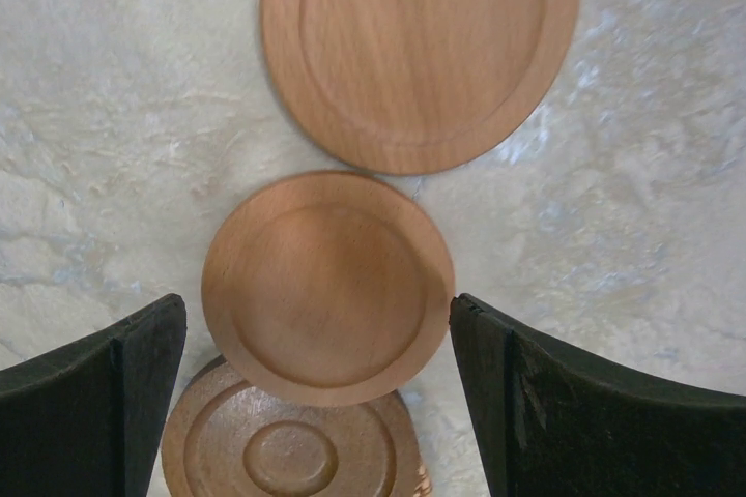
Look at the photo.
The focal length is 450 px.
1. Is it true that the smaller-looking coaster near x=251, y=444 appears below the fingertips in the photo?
Yes.
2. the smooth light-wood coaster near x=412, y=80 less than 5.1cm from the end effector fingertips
No
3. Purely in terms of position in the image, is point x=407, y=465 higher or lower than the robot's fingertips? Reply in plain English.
In the image, point x=407, y=465 appears lower than the robot's fingertips.
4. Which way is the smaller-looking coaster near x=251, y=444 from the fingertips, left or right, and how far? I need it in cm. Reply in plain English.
Close to 2.9cm to the left.
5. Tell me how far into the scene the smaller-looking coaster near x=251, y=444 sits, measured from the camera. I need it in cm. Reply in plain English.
Somewhere near 19.4cm.
